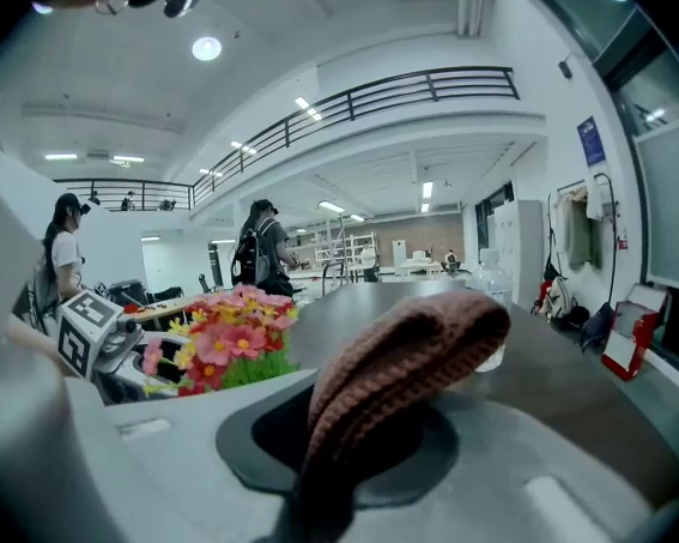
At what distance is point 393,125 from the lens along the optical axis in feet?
6.801

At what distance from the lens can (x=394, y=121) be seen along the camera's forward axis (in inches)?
78.78

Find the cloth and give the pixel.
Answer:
[401, 350]

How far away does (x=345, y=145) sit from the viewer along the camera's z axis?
7.869 feet

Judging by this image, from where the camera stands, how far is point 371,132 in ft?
7.256

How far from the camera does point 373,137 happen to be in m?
2.220

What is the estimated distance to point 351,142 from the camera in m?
2.354

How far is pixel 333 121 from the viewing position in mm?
2584

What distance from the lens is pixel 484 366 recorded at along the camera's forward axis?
22.8 centimetres
